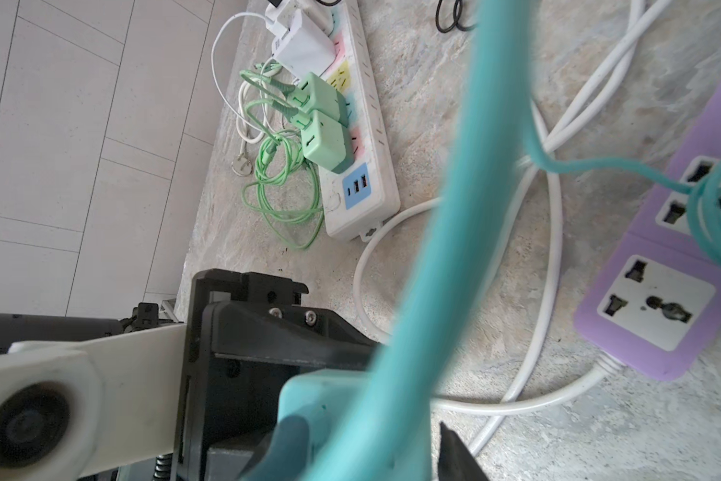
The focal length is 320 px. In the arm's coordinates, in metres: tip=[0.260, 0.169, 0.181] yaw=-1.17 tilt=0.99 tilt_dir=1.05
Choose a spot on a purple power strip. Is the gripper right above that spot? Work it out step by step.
Purple power strip: pixel (694, 253)
Spot straight below the gripper: (523, 398)
Error right in the picture ~ 0.091 m
Error up in the picture ~ 0.068 m
Picture right, in the arm's axes = (cos(yaw), sin(yaw)) = (cos(-1.17), sin(-1.17)) = (0.390, -0.921)
Picture up, in the arm's axes = (-sin(yaw), cos(yaw)) = (0.921, 0.390)
Move = error right * picture right + error up * picture up = 0.091 * (0.390, -0.921) + 0.068 * (0.921, 0.390) = (0.098, -0.057) m
Target = tip + move = (0.260, 0.169) + (0.098, -0.057) = (0.358, 0.112) m
Length of the move = sqrt(0.098**2 + (-0.057)**2) = 0.113 m
Lined up (within 0.02 m)? 0.113 >= 0.02, so no
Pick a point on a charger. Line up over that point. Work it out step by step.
Charger: pixel (340, 404)
Spot straight below the gripper: (523, 398)
Error right in the picture ~ -0.002 m
Error up in the picture ~ 0.012 m
Picture right, in the arm's axes = (cos(yaw), sin(yaw)) = (cos(-1.17), sin(-1.17)) = (0.390, -0.921)
Picture up, in the arm's axes = (-sin(yaw), cos(yaw)) = (0.921, 0.390)
Move = error right * picture right + error up * picture up = -0.002 * (0.390, -0.921) + 0.012 * (0.921, 0.390) = (0.010, 0.007) m
Target = tip + move = (0.260, 0.169) + (0.010, 0.007) = (0.270, 0.176) m
Length of the move = sqrt(0.010**2 + 0.007**2) = 0.012 m
Already lined up (within 0.02 m)? 0.012 < 0.02, so yes
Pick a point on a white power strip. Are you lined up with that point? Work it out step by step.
White power strip: pixel (366, 164)
Spot straight below the gripper: (523, 398)
Error right in the picture ~ -0.110 m
Error up in the picture ~ 0.191 m
Picture right, in the arm's axes = (cos(yaw), sin(yaw)) = (cos(-1.17), sin(-1.17)) = (0.390, -0.921)
Picture up, in the arm's axes = (-sin(yaw), cos(yaw)) = (0.921, 0.390)
Move = error right * picture right + error up * picture up = -0.110 * (0.390, -0.921) + 0.191 * (0.921, 0.390) = (0.133, 0.176) m
Target = tip + move = (0.260, 0.169) + (0.133, 0.176) = (0.393, 0.345) m
Length of the move = sqrt(0.133**2 + 0.176**2) = 0.221 m
Lined up (within 0.02 m)? 0.221 >= 0.02, so no
